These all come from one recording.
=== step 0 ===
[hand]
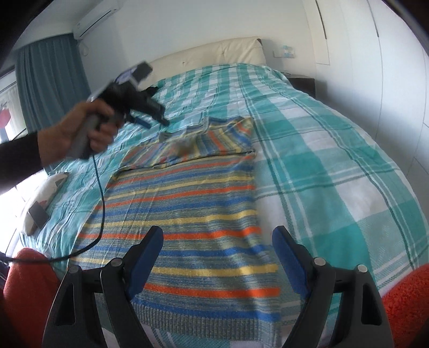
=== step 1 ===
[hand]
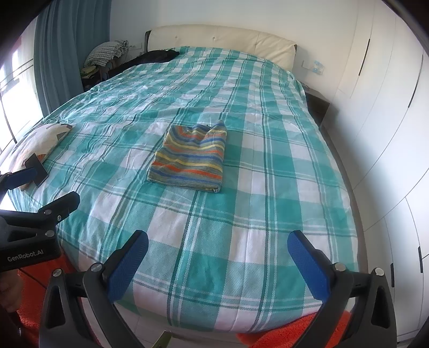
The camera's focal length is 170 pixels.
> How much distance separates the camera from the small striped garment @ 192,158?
43.7 cm
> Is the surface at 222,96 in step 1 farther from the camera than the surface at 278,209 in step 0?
yes
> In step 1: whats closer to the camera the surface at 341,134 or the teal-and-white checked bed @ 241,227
the teal-and-white checked bed @ 241,227
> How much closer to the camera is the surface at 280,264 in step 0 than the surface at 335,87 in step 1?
115.7 cm
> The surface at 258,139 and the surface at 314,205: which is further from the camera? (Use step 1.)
the surface at 258,139
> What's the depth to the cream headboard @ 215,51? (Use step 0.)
126.4 cm
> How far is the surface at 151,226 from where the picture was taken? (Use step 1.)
32.2 cm
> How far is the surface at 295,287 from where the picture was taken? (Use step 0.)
6.8 cm
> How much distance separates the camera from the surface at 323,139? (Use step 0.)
30.1 cm
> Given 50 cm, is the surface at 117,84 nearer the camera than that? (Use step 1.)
no
